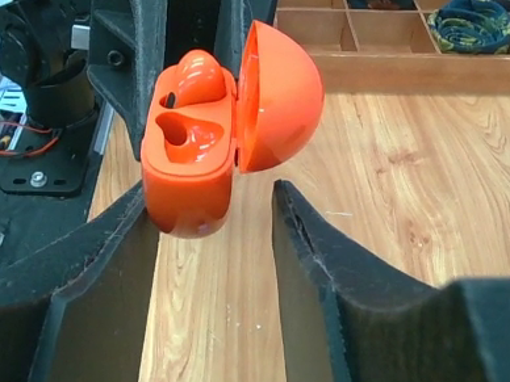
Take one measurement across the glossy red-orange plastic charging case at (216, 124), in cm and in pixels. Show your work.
True size: about 4.7 cm
Endpoints: (145, 194), (298, 46)
Size in the image = sqrt((298 - 145)^2 + (194 - 46)^2) = 213 px
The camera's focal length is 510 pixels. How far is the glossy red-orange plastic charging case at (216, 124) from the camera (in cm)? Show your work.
Distance from the camera = focal length * true size / size in the image = 510 * 4.7 / 213 = 11.3 cm
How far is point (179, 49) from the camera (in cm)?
20.6
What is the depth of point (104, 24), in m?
0.185
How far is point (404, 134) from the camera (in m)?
0.507
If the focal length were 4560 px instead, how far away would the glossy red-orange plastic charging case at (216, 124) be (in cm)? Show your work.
Distance from the camera = focal length * true size / size in the image = 4560 * 4.7 / 213 = 100.6 cm
